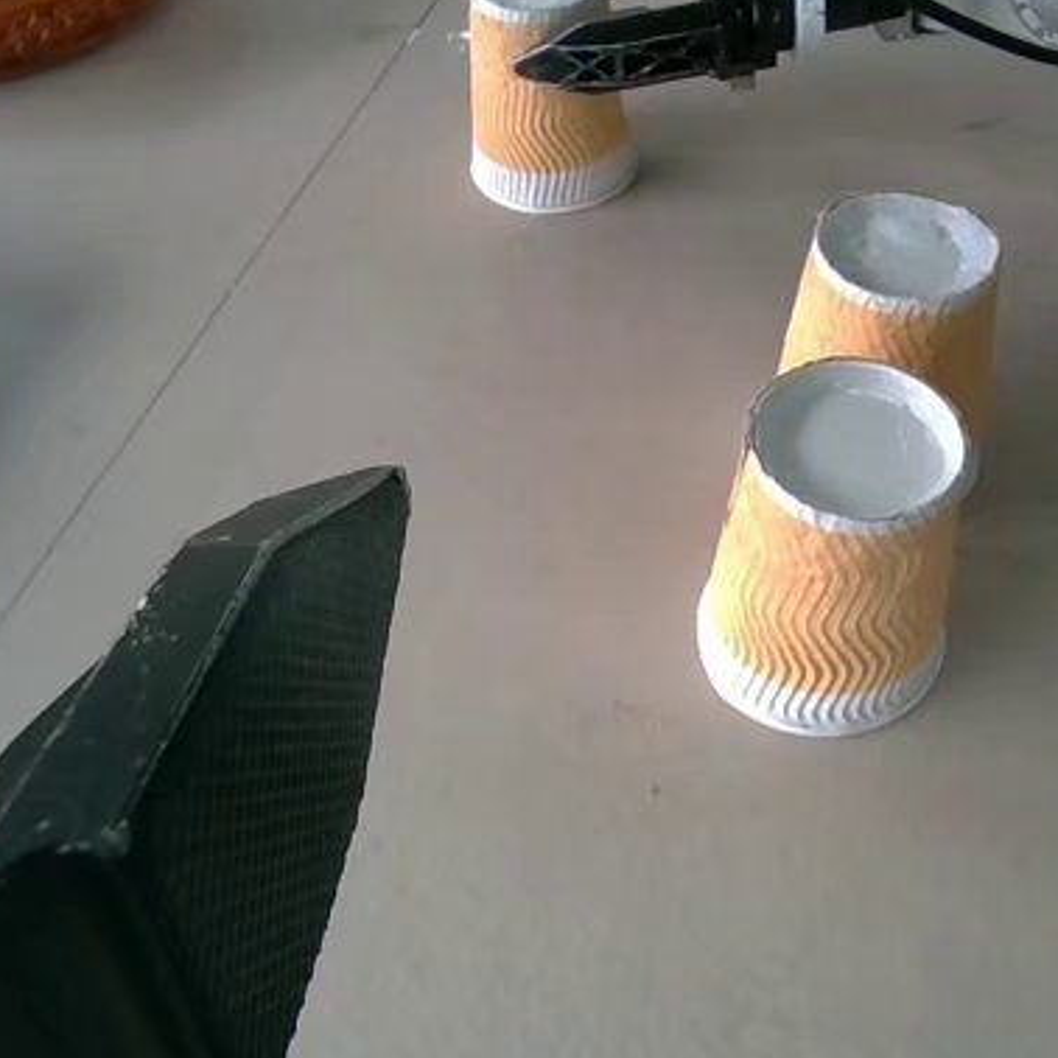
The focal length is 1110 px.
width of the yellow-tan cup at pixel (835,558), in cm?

The yellow-tan cup at pixel (835,558) is roughly 5.8 cm across.

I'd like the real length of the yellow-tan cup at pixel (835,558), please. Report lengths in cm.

The maximum extent of the yellow-tan cup at pixel (835,558) is roughly 10.0 cm.

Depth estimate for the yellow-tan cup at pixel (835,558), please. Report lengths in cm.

The distance from the camera to the yellow-tan cup at pixel (835,558) is 25.8 cm.

